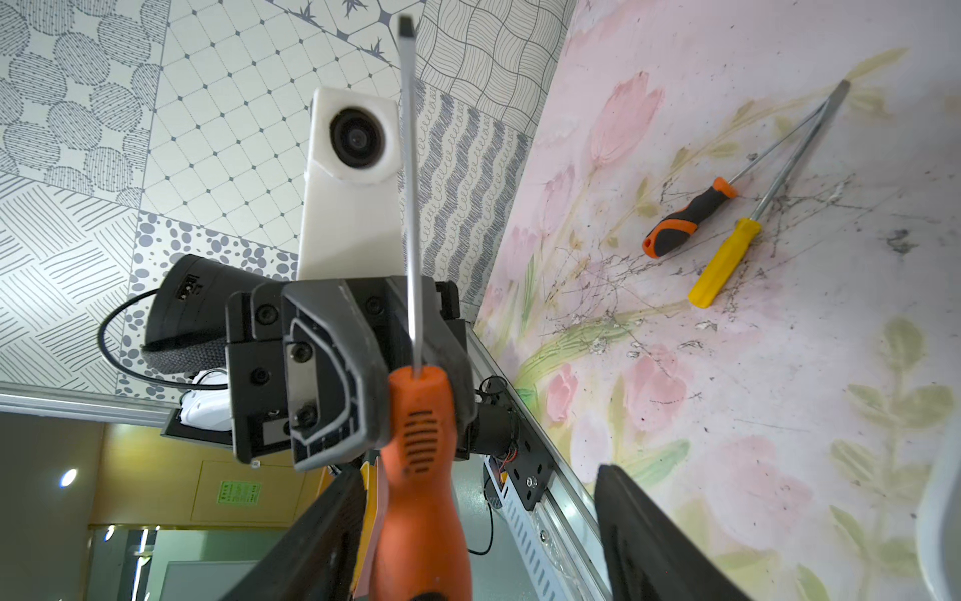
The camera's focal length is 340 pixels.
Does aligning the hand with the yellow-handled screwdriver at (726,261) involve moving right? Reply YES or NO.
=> YES
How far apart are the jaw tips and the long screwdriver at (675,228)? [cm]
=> 28.2cm
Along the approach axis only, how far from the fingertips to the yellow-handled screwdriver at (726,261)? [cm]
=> 17.6cm
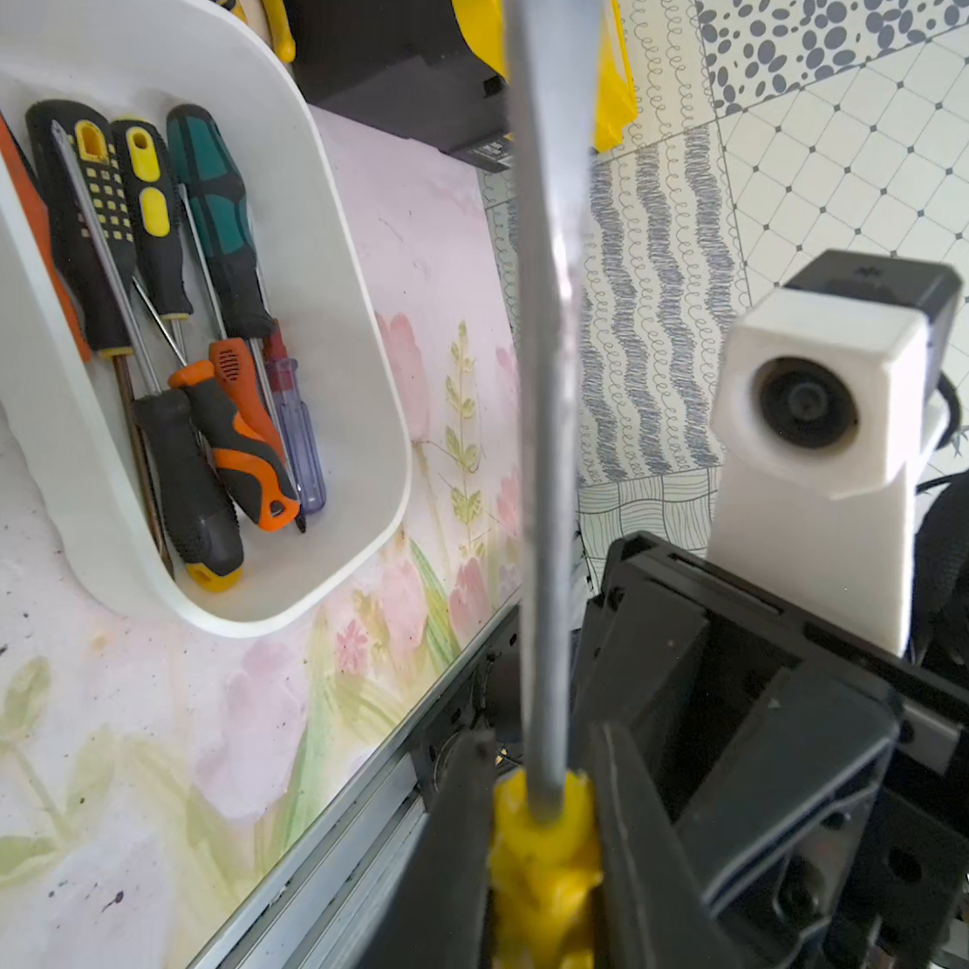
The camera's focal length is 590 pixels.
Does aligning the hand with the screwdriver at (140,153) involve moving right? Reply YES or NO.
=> NO
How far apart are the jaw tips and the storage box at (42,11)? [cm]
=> 30.1cm
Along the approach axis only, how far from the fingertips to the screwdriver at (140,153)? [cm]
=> 22.2cm
